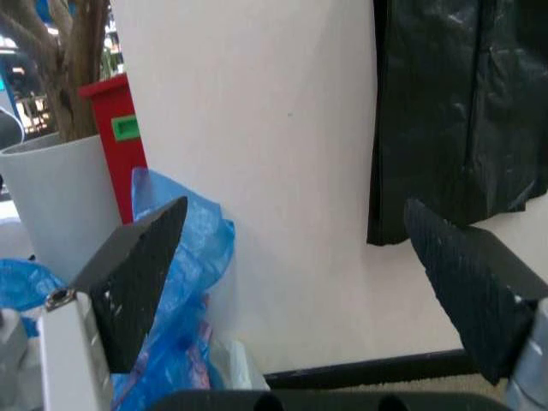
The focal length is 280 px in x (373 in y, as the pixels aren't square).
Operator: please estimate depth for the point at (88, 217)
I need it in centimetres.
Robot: 72.7
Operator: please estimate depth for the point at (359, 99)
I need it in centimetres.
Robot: 48.1
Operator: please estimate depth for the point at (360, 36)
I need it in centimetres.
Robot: 45.4
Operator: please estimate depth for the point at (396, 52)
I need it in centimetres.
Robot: 38.0
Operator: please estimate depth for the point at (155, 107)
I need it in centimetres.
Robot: 48.8
